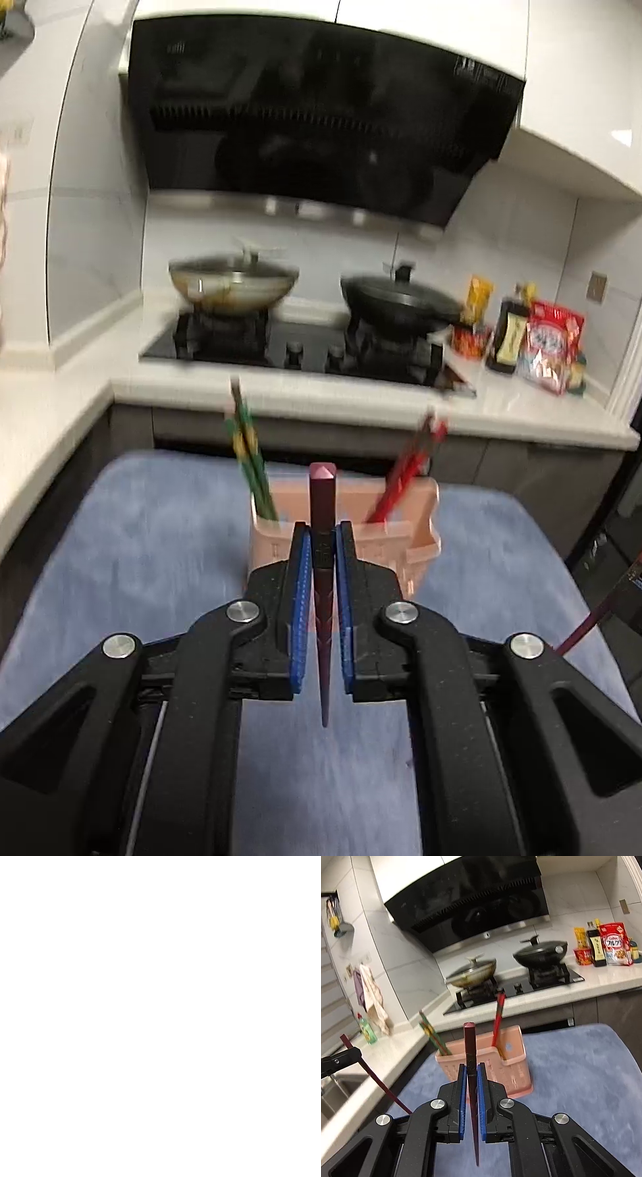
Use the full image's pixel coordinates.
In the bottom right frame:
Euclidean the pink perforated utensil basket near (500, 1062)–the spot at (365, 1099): 0.449 m
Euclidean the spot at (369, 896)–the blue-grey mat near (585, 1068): 1.303 m
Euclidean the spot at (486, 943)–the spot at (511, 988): 0.460 m
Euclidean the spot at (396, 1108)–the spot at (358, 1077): 0.316 m
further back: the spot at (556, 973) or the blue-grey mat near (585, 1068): The spot at (556, 973)
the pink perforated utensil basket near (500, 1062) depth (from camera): 0.337 m
